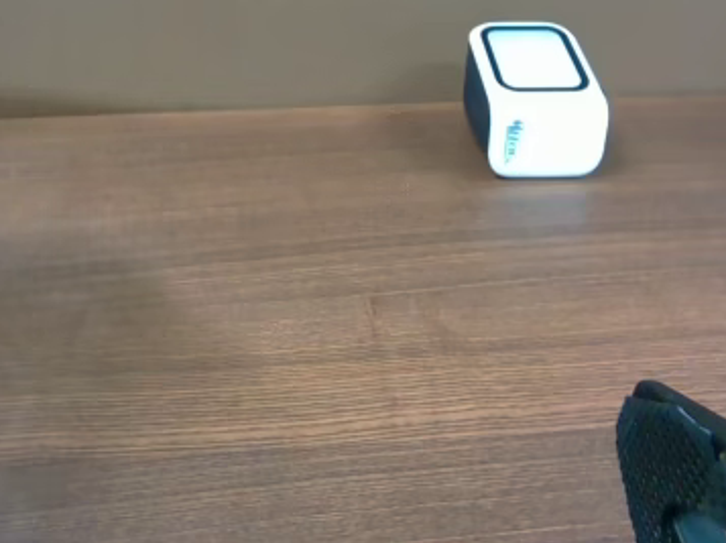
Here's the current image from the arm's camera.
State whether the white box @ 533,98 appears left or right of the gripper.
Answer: right
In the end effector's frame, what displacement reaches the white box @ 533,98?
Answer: 17.6 centimetres to the right; 8.4 centimetres down; 39.3 centimetres forward
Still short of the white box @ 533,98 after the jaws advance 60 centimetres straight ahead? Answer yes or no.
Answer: no
